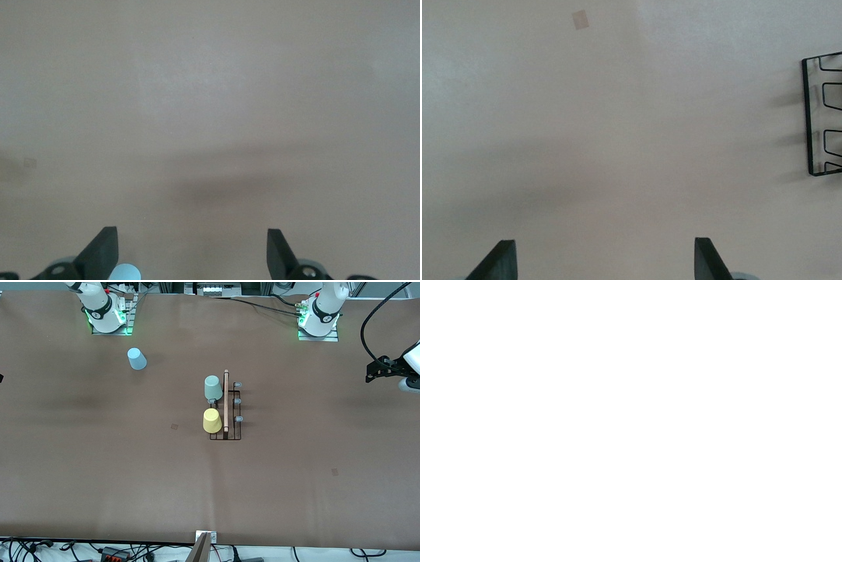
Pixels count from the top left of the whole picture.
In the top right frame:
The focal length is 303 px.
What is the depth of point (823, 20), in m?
0.53
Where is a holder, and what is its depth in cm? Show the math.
Location: (837, 115)
Opposite edges: (836, 52), (836, 173)
Apparent size = 173 - 52 = 121 px
Physical size ~ 22.8 cm
Depth = focal length * physical size / apparent size = 303 * 22.8 / 121 = 57.1 cm
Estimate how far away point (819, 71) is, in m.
0.55
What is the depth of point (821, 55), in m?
0.54
